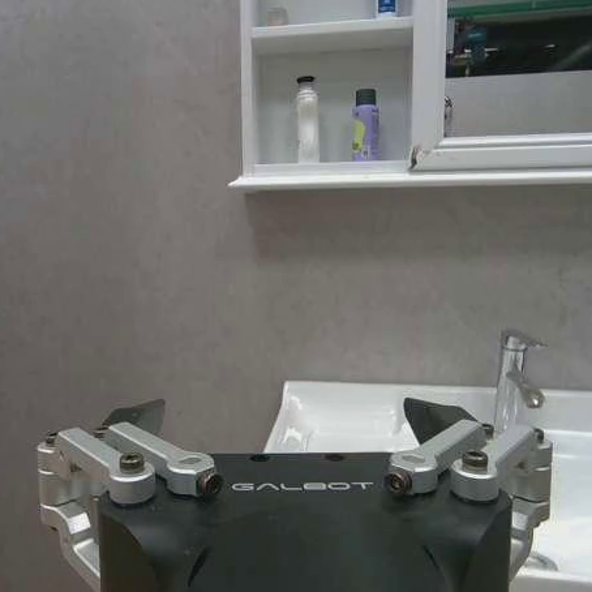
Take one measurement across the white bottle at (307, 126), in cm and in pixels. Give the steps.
Actual span: about 14.2 cm
Opposite edges: (306, 76), (309, 162)
Apparent span = sqrt((309 - 306)^2 + (162 - 76)^2) = 86 px
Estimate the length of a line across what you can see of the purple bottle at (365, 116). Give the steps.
Actual span: about 11.3 cm
Opposite edges: (365, 89), (365, 159)
Apparent span = 159 - 89 = 70 px
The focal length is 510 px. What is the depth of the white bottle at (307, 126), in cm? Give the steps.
Depth = focal length * actual span / apparent span = 510 * 14.2 / 86 = 84.2 cm
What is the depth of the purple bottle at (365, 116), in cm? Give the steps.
Depth = focal length * actual span / apparent span = 510 * 11.3 / 70 = 82.3 cm
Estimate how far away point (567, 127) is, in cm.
78.4
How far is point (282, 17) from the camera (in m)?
0.861
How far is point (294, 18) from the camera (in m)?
0.896
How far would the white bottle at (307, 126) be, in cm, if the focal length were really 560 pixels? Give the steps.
Depth = focal length * actual span / apparent span = 560 * 14.2 / 86 = 92.5 cm
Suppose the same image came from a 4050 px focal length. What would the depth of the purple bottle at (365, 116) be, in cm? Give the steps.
Depth = focal length * actual span / apparent span = 4050 * 11.3 / 70 = 653.8 cm
